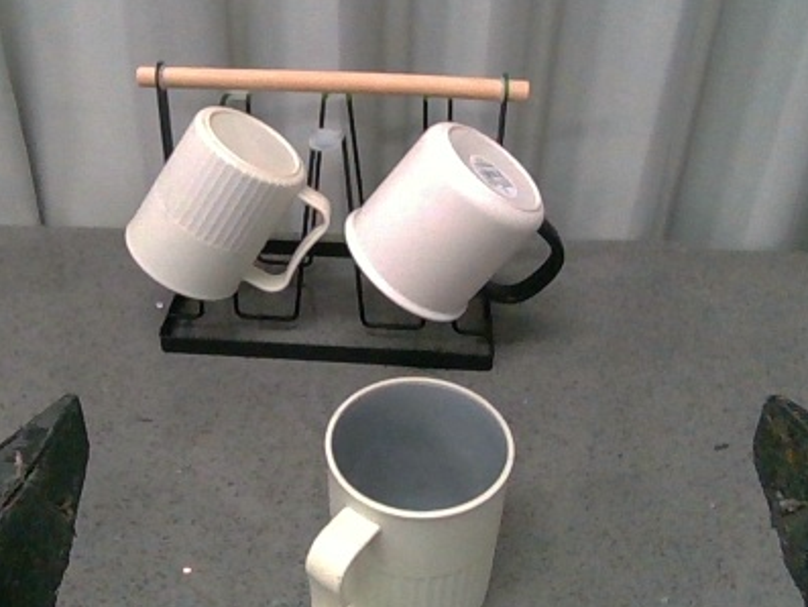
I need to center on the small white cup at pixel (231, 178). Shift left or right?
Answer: left
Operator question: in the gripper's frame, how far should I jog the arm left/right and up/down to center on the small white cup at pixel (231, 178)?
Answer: left by 7.0 centimeters, then down by 13.4 centimeters
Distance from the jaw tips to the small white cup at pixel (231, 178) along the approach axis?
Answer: approx. 33.9 centimeters
